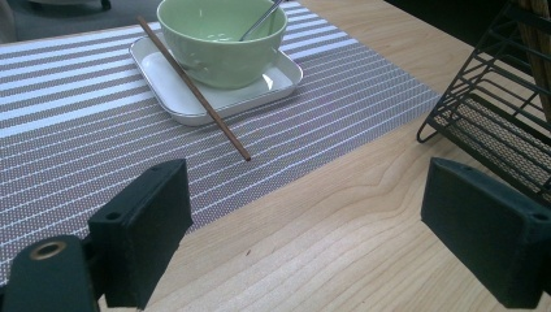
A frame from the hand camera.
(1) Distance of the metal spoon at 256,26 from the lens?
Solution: 11.7 inches
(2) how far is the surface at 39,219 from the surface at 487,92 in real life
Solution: 15.6 inches
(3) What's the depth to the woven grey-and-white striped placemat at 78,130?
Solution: 9.4 inches
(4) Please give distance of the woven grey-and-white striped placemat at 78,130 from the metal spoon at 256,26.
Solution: 7.7 inches
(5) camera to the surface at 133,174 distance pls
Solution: 8.5 inches
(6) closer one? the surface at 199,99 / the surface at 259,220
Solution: the surface at 259,220
